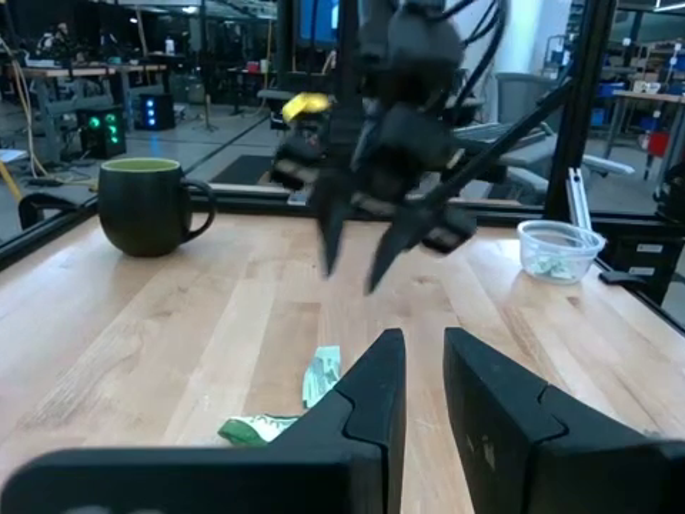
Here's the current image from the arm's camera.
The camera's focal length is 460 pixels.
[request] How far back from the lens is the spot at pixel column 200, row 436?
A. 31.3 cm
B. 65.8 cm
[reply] A.
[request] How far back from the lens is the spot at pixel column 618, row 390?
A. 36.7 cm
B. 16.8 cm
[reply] A.
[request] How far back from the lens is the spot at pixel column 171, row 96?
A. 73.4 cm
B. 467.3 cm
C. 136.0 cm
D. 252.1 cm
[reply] B.
